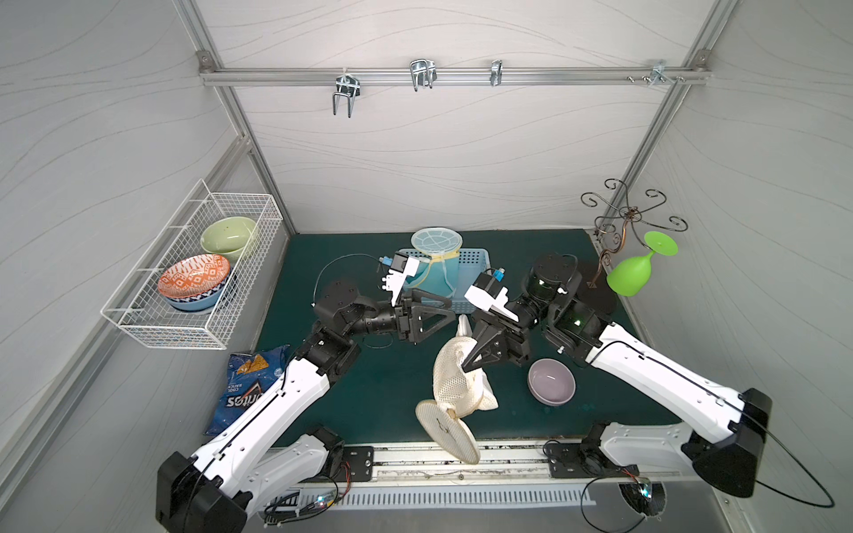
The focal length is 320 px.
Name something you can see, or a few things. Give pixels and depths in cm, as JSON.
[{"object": "green plastic wine glass", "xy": [630, 275], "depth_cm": 81.5}]
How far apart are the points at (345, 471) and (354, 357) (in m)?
0.361
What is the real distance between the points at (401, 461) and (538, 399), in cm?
35.9
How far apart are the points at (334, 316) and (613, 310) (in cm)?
88.8
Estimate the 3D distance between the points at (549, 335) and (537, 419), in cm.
41.5
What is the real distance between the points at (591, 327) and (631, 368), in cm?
7.5
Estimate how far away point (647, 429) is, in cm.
57.3
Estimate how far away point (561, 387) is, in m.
0.832
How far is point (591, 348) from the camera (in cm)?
47.9
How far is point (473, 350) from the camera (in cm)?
48.9
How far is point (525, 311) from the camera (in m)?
0.521
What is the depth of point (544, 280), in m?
0.479
